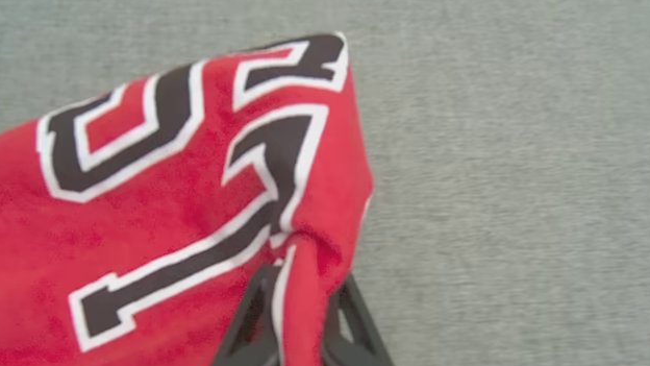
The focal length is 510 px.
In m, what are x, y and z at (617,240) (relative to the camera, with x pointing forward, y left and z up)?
(0.156, -0.085, -0.017)

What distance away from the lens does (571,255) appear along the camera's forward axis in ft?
0.49

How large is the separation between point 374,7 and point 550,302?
4.56 inches

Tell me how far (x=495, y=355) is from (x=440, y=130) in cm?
7.0

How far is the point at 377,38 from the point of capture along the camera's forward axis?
0.605 feet

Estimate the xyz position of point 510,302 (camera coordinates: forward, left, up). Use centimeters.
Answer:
(14.0, -5.0, -3.2)

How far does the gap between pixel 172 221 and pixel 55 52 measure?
0.08 m

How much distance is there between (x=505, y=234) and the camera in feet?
0.49

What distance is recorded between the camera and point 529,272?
14.6 centimetres

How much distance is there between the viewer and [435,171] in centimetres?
15.8

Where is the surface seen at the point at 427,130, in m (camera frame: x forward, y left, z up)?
(0.166, -0.032, 0.016)

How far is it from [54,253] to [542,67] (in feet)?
0.56

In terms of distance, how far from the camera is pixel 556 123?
17.7 cm

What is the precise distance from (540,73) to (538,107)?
0.057ft

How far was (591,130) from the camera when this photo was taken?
7.02 inches

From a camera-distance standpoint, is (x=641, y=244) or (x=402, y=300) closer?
(x=402, y=300)

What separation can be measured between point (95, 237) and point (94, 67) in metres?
0.06

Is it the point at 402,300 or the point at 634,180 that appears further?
the point at 634,180

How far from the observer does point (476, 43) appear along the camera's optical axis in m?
0.19

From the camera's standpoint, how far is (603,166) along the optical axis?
170mm
